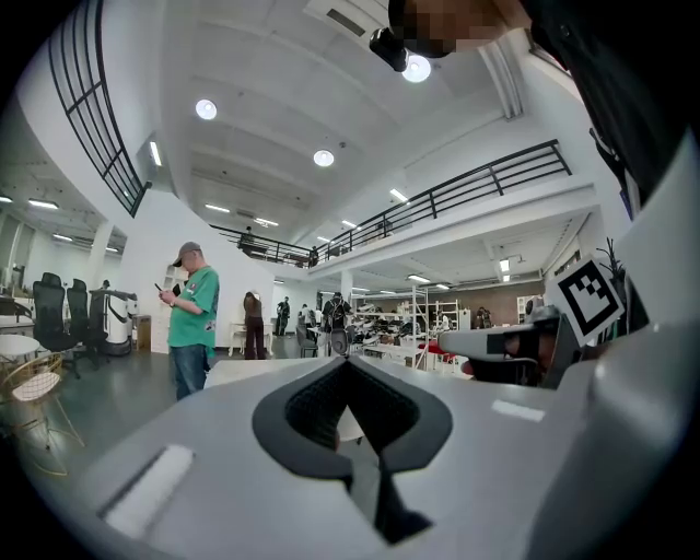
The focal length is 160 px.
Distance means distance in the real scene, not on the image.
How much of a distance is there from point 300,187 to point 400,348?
5768mm

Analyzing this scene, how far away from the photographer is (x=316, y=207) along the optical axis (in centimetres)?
617.9

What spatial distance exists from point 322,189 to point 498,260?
5.740 meters

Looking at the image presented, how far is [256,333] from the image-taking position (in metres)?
3.140

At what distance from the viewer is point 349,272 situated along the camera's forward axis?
4616 mm

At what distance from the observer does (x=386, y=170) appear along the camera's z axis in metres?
4.320

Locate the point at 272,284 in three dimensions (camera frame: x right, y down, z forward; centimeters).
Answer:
(-192.1, 22.6, 413.2)

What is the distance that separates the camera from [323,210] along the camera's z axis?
19.739 feet

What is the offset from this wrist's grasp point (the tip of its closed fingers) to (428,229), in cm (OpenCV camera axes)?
(150.3, -92.2, 265.8)

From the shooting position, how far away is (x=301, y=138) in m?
3.535

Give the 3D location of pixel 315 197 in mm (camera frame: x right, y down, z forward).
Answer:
(-1108, -2916, 5668)

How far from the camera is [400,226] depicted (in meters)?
3.550

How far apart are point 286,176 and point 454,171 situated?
191.77 inches

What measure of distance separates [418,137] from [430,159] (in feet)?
2.183

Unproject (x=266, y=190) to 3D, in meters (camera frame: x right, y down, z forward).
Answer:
(-2.854, -3.088, 5.204)

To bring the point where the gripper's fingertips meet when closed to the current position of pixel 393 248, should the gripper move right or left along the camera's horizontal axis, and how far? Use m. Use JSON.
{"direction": "right", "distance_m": 1.029}

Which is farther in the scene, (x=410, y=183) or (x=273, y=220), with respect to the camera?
(x=273, y=220)

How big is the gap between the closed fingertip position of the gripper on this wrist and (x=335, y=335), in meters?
2.928

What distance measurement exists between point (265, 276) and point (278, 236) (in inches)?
139.73

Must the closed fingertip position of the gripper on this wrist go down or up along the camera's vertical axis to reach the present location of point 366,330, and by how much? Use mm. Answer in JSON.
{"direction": "down", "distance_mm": 1267}

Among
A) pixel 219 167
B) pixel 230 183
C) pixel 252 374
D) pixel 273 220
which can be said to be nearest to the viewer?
pixel 252 374

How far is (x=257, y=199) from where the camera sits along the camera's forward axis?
542.2cm

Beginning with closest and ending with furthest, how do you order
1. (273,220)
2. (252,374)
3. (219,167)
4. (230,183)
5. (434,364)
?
(252,374) → (434,364) → (219,167) → (230,183) → (273,220)

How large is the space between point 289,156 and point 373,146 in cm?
241.7

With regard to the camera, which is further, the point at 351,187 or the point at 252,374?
the point at 351,187

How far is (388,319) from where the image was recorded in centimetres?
374.3

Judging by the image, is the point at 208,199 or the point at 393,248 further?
the point at 208,199
